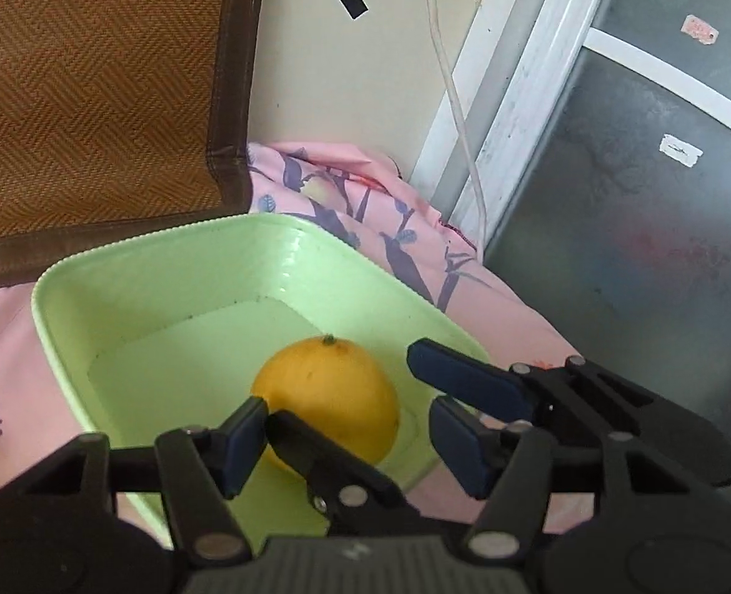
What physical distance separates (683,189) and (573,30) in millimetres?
191

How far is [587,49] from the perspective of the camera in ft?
1.262

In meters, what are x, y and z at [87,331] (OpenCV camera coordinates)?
(-0.137, 0.017, 0.200)

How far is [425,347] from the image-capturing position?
191 mm

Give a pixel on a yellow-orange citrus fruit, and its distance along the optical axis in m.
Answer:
(329, 400), 0.171 m

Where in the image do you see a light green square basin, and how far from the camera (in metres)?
(170,306), 0.244 metres

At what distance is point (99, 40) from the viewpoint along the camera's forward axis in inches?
9.72

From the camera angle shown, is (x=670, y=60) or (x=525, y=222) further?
(x=525, y=222)

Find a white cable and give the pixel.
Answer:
[443,56]

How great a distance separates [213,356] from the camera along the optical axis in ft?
0.796

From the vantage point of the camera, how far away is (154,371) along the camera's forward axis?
0.220m

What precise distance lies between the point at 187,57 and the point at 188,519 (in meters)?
0.331

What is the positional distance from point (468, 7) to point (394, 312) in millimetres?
398

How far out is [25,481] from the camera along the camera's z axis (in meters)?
0.066

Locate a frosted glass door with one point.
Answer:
(688, 181)

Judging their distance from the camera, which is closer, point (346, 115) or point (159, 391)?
point (159, 391)

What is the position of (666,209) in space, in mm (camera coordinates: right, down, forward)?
(281, -81, 364)

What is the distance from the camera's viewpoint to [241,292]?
0.280 m

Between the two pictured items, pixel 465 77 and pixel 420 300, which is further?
pixel 465 77

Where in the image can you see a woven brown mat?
(32, 56)

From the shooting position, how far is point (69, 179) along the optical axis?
0.292 metres

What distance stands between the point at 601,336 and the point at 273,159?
37.1 cm
